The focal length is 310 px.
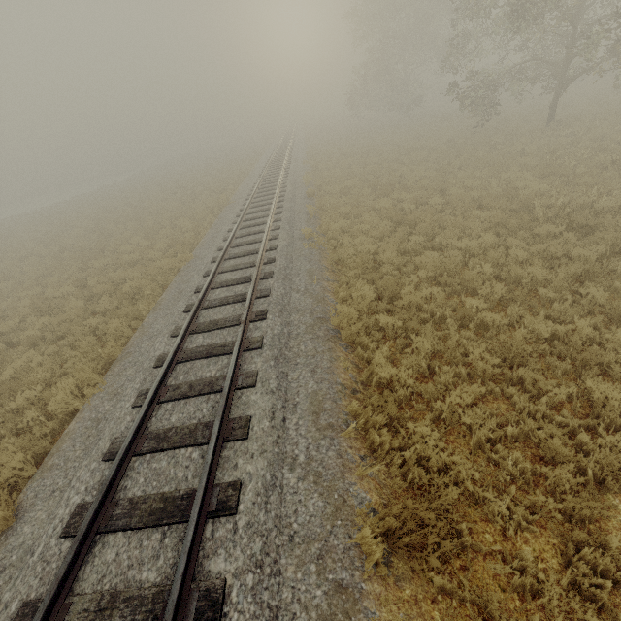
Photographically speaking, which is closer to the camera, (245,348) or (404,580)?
(404,580)

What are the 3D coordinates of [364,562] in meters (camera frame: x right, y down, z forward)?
(0.62, 2.88, 3.55)

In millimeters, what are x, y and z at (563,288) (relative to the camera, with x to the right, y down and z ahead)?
(5549, -479, 6816)

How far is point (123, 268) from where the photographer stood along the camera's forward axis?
14.2 meters

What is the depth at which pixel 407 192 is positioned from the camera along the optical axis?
49.2 ft

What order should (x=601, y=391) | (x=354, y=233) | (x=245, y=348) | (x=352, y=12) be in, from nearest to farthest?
(x=601, y=391)
(x=245, y=348)
(x=354, y=233)
(x=352, y=12)

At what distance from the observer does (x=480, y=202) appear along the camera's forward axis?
1218 centimetres

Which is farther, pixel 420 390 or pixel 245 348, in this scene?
pixel 245 348

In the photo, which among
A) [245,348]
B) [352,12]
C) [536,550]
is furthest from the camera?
[352,12]

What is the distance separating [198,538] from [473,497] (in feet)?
11.8

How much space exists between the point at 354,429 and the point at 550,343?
176 inches

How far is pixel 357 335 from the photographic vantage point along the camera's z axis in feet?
23.3

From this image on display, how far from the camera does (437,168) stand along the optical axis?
1650 cm

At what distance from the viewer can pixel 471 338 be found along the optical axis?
644cm

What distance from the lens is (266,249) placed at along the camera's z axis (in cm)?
1123

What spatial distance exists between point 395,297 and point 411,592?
588cm

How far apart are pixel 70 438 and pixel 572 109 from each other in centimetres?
3341

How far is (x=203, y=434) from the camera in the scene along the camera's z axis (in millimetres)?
5113

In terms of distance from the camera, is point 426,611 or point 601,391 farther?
point 601,391

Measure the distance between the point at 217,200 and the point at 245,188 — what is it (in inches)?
99.6
